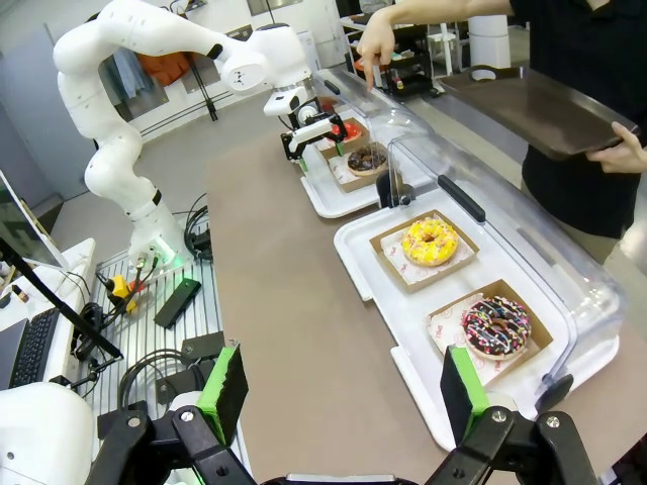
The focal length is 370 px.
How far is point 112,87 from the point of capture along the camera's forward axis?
123.50 inches

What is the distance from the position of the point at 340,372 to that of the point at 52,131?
163.18 inches

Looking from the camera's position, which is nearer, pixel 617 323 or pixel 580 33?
pixel 617 323

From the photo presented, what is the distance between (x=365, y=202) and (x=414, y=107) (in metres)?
2.587

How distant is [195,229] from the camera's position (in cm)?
106.7

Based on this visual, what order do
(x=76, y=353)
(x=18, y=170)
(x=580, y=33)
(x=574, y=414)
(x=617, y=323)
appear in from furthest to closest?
1. (x=18, y=170)
2. (x=76, y=353)
3. (x=580, y=33)
4. (x=574, y=414)
5. (x=617, y=323)

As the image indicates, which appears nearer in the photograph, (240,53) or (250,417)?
(250,417)

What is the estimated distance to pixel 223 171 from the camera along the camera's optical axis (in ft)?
3.366

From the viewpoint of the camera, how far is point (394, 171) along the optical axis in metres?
0.629

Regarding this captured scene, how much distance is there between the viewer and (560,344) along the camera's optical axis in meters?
0.411

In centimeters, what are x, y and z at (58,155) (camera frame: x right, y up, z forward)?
(-295.6, 106.5, 321.2)

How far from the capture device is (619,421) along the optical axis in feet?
1.076

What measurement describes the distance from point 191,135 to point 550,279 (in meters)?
3.789

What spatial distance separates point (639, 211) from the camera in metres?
1.566

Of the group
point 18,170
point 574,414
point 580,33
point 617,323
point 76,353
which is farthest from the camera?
point 18,170

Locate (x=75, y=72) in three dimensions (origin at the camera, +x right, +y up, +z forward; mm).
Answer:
(-539, 387, 594)

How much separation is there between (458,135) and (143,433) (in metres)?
2.743

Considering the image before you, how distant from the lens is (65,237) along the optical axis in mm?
2906

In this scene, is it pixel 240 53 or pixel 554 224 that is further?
pixel 240 53

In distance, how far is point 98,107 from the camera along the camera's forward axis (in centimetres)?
70.4

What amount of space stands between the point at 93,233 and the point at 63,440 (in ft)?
10.060

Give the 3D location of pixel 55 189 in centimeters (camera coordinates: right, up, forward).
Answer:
(-316.8, 72.3, 344.9)

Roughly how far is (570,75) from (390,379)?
57.9 centimetres
